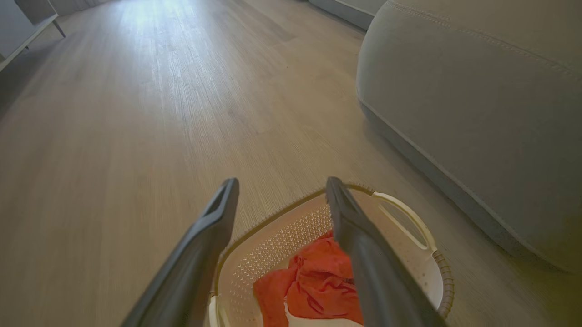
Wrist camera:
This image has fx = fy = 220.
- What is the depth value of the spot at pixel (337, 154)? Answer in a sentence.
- From the viewpoint of this photo, the spot at pixel (337, 154) is 626 millimeters away.
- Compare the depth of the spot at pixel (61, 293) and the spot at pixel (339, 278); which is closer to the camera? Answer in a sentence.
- In the depth comparison of the spot at pixel (61, 293) and the spot at pixel (339, 278), the closer one is the spot at pixel (339, 278).
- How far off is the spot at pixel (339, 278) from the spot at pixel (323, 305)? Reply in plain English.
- Straight-line distance, the spot at pixel (323, 305) to the spot at pixel (339, 278): 43 millimeters.
